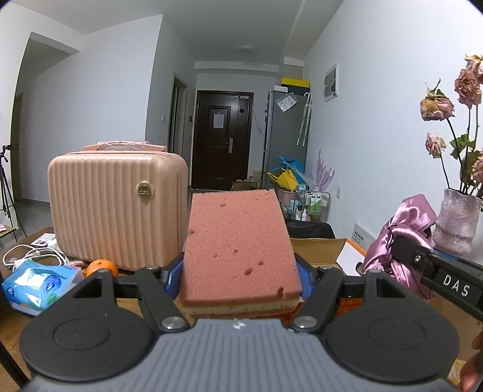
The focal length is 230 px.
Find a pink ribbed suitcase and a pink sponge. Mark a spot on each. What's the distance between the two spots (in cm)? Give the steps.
Pink ribbed suitcase: at (119, 206), depth ≈ 36.3 cm
Pink sponge: at (238, 266), depth ≈ 12.7 cm
Offset across the image ≈ 21.6 cm
Depth offset = 36.3 − 12.7 = 23.6 cm
Total distance = √(offset across the image² + depth offset²) = √(21.6² + 23.6²) = 32.0 cm
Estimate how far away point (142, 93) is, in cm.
227.4
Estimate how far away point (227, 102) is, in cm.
435.8
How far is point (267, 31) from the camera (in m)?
2.50
